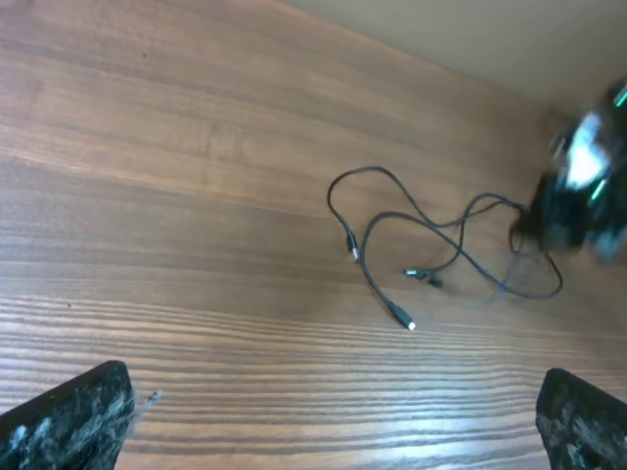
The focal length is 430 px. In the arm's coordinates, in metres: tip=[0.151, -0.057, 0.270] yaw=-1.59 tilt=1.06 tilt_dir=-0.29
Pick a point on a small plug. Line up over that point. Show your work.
Small plug: pixel (399, 312)
Going straight down, the gripper lands at: (174, 457)
Gap right in the image ≈ 0.210 m
Gap up in the image ≈ 0.153 m
Image right, in the arm's axes = (cos(yaw), sin(yaw)) = (cos(-1.59), sin(-1.59)) = (-0.019, -1.000)
Image up, in the arm's axes = (-sin(yaw), cos(yaw)) = (1.000, -0.019)
Move = gap right × image right + gap up × image up = 0.210 × (-0.019, -1.000) + 0.153 × (1.000, -0.019) = (0.149, -0.213) m
Goal = tip + move = (0.151, -0.057) + (0.149, -0.213) = (0.300, -0.270) m
Length of the move = √(0.149² + (-0.213)²) = 0.260 m
Lined up to begin with (within 0.02 m)? 0.260 ≥ 0.02, so no
